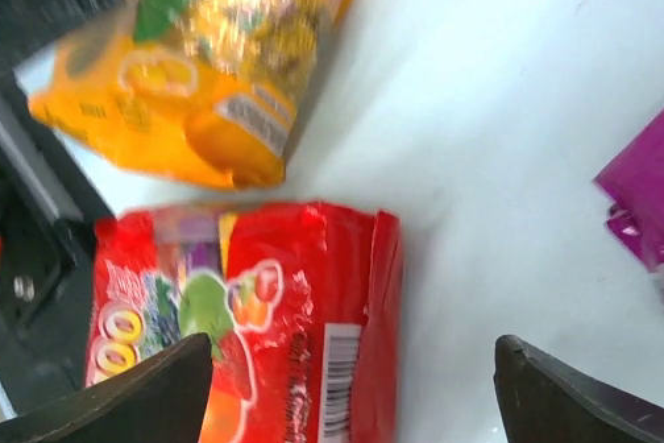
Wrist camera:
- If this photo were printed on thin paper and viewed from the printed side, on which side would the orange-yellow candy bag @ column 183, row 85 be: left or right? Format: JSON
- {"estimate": "left"}
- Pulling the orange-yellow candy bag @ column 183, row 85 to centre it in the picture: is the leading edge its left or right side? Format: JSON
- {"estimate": "right"}
